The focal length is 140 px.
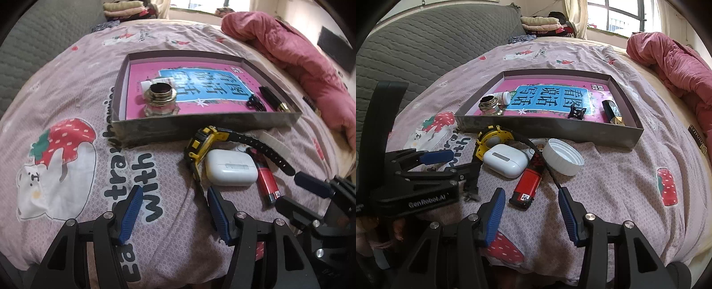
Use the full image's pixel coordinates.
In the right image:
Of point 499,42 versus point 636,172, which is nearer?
point 636,172

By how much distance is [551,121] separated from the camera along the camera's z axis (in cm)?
17.0

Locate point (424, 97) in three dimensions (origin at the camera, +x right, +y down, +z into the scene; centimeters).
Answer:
(-43.2, -23.4, 38.0)

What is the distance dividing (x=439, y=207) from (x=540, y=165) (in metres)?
0.121

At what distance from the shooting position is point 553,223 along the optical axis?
0.128 metres

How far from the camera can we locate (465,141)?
0.705 ft

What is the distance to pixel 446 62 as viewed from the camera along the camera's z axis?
54.5 centimetres

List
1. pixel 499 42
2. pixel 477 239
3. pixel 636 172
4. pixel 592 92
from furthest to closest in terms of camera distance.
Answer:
pixel 499 42 → pixel 592 92 → pixel 636 172 → pixel 477 239

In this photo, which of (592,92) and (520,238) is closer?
(520,238)

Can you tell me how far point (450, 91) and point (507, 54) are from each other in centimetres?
43.0

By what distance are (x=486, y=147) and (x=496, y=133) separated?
0.082ft

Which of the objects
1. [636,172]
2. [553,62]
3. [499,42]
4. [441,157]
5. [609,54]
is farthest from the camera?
[499,42]

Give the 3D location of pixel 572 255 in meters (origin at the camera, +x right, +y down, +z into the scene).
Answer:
(0.040, 0.101, 0.107)

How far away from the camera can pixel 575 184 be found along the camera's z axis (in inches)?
6.01

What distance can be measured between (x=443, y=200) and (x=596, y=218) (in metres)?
0.119

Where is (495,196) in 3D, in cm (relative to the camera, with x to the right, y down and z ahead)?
(-3.0, 3.3, 10.4)

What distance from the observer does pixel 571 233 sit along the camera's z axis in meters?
0.076

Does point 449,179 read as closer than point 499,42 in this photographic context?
Yes

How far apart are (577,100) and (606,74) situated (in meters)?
0.151

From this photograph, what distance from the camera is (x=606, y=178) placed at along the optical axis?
0.151 meters

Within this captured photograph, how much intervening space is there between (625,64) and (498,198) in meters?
0.625

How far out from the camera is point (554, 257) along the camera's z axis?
111 mm

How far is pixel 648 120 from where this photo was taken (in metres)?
0.199
